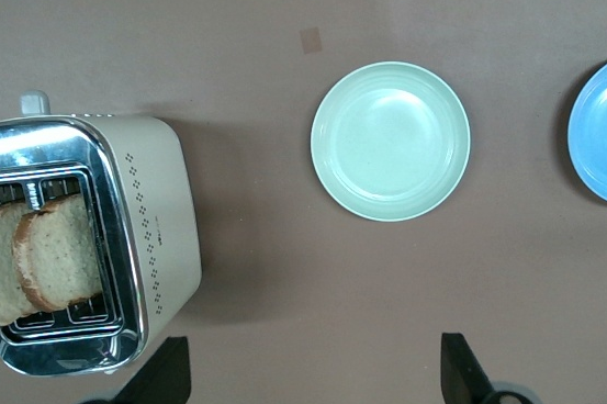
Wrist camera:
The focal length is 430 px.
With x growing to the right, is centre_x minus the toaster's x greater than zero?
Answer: yes
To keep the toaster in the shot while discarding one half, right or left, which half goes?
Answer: right
